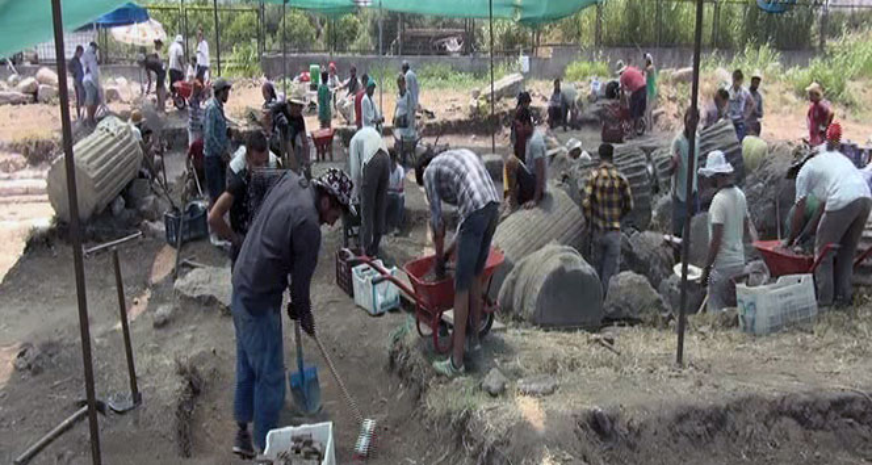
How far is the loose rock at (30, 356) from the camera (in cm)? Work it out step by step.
Edges: (14, 359), (43, 359)
Actual span ≈ 21.6 cm
Span in the image = 43 − 14 = 29 px
Focal length ≈ 890 px
Distance = focal length × actual span ÷ span in the image = 890 × 21.6 ÷ 29 = 662.9 cm
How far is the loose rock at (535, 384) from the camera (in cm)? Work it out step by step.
Edges: (516, 388), (558, 384)
Actual span ≈ 25.8 cm
Span in the image = √((558 − 516)² + (388 − 384)²) = 42 px
Distance = focal length × actual span ÷ span in the image = 890 × 25.8 ÷ 42 = 546.7 cm
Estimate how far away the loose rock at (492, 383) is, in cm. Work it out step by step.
Edges: (502, 373), (486, 392)
Actual span ≈ 15.6 cm
Span in the image = √((502 − 486)² + (392 − 373)²) = 25 px
Distance = focal length × actual span ÷ span in the image = 890 × 15.6 ÷ 25 = 555.4 cm
